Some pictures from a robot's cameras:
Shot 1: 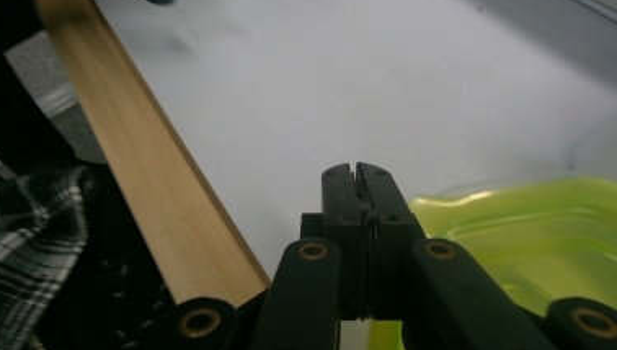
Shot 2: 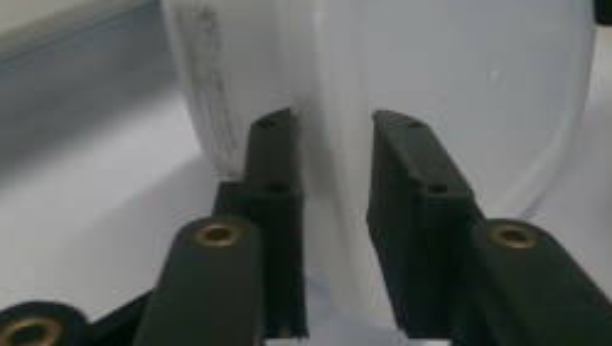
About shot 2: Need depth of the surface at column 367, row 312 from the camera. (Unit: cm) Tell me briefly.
Roughly 12.8 cm from the viewpoint.
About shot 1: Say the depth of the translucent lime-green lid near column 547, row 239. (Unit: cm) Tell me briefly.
About 14.8 cm.
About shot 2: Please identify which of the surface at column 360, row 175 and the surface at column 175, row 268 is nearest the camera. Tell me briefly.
Going with the surface at column 175, row 268.
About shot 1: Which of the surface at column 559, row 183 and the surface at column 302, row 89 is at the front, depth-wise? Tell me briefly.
It looks like the surface at column 559, row 183 is nearer.
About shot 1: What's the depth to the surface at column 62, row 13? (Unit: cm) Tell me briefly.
Approximately 27.6 cm.
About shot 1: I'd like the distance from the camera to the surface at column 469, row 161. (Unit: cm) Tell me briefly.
About 17.5 cm from the camera.
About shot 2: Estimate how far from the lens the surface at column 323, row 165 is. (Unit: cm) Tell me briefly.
11.3 cm or so.
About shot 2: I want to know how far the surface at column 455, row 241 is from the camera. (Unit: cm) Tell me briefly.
Somewhere near 8.1 cm.
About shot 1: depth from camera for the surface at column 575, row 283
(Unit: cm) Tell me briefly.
The depth is 13.6 cm.
